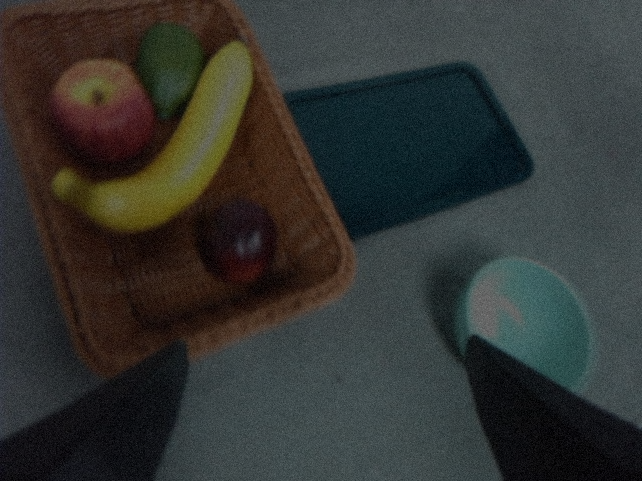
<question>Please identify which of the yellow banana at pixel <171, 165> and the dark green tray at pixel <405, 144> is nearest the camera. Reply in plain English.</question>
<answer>Of the yellow banana at pixel <171, 165> and the dark green tray at pixel <405, 144>, the lower depth value goes to the yellow banana.</answer>
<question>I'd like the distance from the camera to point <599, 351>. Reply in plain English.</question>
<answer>The distance between the camera and point <599, 351> comes out to 18.0 in.</answer>
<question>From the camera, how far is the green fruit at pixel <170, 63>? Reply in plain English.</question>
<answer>The green fruit at pixel <170, 63> sits 14.2 in from the camera.</answer>
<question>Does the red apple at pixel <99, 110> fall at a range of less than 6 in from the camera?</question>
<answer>nope</answer>
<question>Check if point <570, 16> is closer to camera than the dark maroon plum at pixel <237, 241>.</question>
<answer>nope</answer>
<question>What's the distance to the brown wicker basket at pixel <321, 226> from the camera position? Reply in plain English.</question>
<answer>The brown wicker basket at pixel <321, 226> has a depth from the camera of 14.1 in.</answer>
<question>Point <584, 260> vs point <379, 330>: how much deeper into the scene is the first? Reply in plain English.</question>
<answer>Relative to point <379, 330>, point <584, 260> is further back by 3.8 in.</answer>
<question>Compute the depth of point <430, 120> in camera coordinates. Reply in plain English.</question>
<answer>As far as I can tell, point <430, 120> is 19.7 in from the camera.</answer>
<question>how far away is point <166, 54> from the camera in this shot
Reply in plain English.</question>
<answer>The distance between the camera and point <166, 54> comes out to 14.2 in.</answer>
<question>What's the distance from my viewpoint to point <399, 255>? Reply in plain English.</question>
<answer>From the lens, point <399, 255> is about 17.0 in away.</answer>
